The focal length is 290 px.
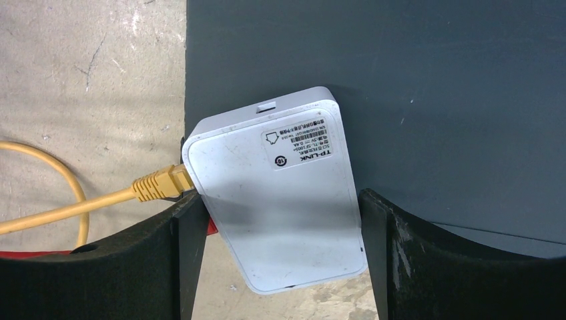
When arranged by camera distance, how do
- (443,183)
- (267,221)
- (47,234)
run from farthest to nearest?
(47,234)
(443,183)
(267,221)

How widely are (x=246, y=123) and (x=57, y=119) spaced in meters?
0.169

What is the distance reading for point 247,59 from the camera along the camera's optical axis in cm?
13.8

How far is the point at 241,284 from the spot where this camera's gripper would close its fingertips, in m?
0.143

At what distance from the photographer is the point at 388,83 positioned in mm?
140

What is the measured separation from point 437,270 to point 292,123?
70mm

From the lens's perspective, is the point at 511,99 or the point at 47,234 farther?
the point at 47,234

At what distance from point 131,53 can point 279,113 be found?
0.126 meters

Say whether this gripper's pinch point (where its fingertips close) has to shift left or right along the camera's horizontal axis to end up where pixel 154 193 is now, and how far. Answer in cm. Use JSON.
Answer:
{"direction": "left", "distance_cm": 6.5}

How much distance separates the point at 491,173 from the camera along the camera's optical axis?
15.6 cm

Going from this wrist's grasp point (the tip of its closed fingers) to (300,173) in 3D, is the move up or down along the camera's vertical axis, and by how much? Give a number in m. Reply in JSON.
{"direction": "up", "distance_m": 0.022}

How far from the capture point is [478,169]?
0.156 m

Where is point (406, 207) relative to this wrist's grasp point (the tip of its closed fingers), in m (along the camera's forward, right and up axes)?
(0.019, 0.070, 0.001)

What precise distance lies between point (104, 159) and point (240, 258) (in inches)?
5.50

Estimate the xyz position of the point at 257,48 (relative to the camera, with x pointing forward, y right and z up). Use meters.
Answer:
(0.136, -0.015, 0.055)

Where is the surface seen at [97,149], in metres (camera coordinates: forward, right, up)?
(0.210, -0.140, 0.011)

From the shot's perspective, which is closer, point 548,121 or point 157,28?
point 548,121

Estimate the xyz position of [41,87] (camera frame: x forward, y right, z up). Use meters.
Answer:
(0.192, -0.166, 0.051)

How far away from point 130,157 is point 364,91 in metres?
0.171

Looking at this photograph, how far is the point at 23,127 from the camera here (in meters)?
0.205

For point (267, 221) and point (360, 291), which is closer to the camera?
point (267, 221)

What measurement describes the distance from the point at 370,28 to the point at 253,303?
245 mm

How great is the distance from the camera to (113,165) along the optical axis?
8.43 inches

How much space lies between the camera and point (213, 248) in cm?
24.3

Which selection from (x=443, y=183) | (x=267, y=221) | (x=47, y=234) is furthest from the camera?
(x=47, y=234)

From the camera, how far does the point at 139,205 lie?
0.228 metres

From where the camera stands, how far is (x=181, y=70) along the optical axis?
0.604ft
